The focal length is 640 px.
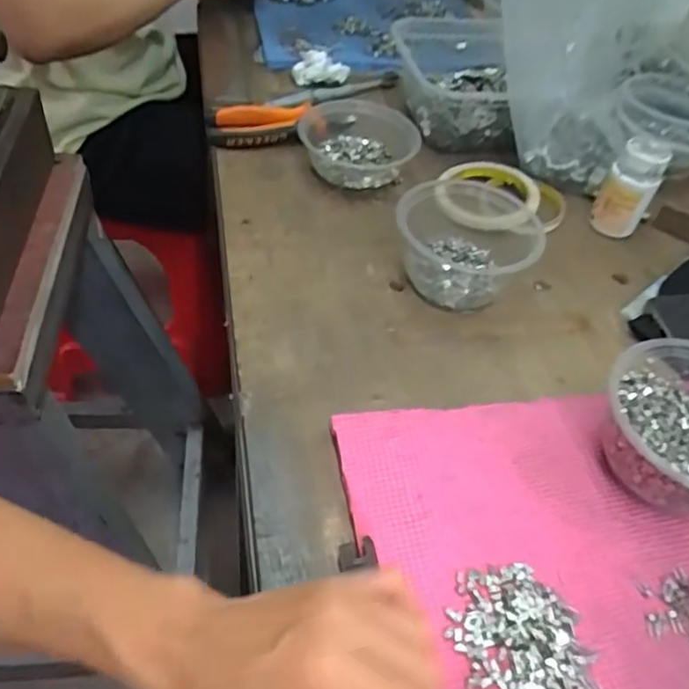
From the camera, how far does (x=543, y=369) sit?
0.489m

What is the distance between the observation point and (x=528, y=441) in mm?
423

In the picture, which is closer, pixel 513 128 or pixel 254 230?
pixel 254 230

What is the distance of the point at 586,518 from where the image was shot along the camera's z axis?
0.392 metres

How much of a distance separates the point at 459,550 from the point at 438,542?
0.041ft

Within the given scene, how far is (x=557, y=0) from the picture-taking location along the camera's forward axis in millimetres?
572

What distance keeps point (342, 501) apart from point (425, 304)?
0.613 feet

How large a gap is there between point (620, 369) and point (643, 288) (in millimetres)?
182

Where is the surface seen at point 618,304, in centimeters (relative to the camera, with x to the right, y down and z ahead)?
(22.9, -3.3, 54.4)

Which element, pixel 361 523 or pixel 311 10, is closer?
pixel 361 523

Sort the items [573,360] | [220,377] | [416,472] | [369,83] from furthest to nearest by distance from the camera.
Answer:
1. [220,377]
2. [369,83]
3. [573,360]
4. [416,472]

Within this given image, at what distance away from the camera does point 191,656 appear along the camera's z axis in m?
0.256

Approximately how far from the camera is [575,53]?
600 millimetres

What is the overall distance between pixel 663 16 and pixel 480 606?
63.3cm

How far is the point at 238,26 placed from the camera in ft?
2.508

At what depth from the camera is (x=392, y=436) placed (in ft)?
1.365

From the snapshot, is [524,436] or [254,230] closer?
[524,436]

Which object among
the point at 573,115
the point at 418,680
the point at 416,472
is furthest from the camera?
the point at 573,115

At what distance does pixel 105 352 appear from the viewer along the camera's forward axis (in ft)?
2.830

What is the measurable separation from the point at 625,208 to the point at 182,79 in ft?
2.149

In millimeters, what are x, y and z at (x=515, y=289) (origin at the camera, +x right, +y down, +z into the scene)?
(141, -46, 535)

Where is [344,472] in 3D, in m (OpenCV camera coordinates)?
(0.000, 0.079, 0.398)

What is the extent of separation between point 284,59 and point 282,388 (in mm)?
477
